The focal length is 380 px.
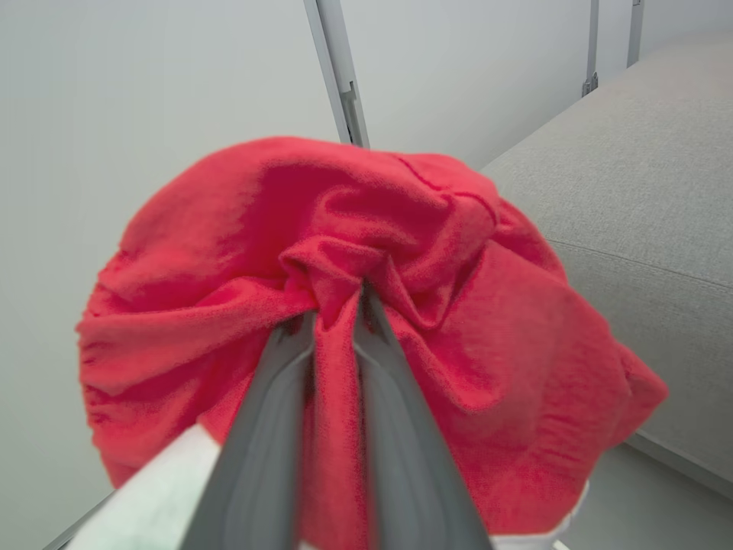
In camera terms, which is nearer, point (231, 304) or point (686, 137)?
point (231, 304)

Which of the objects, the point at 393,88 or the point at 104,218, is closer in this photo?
the point at 104,218

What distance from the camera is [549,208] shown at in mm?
472

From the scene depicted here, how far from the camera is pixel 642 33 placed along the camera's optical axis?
4.344ft

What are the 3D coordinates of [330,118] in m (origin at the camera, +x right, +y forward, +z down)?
(-0.067, 0.690, -0.295)

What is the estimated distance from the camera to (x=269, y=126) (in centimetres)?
61.1

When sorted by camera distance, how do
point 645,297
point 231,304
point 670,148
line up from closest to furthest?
point 231,304 → point 645,297 → point 670,148

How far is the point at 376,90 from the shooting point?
0.74 m

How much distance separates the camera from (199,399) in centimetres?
9.6

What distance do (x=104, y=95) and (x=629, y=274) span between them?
0.65 metres

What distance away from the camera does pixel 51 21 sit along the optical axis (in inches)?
15.05

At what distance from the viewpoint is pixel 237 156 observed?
0.09 metres

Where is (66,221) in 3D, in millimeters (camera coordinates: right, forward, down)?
(-393, 454, -69)

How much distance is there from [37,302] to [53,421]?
19.2 centimetres

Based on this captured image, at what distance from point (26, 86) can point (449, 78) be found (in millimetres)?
809

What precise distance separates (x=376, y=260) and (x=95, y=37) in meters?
0.55

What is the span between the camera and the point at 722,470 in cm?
38.9

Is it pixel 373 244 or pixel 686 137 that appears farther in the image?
pixel 686 137

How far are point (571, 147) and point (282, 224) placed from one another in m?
0.61

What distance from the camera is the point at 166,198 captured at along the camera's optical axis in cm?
9.1

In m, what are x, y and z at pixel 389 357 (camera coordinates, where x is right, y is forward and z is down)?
(0.005, 0.076, 0.017)

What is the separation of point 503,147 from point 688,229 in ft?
2.78

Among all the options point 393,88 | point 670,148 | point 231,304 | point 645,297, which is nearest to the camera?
point 231,304
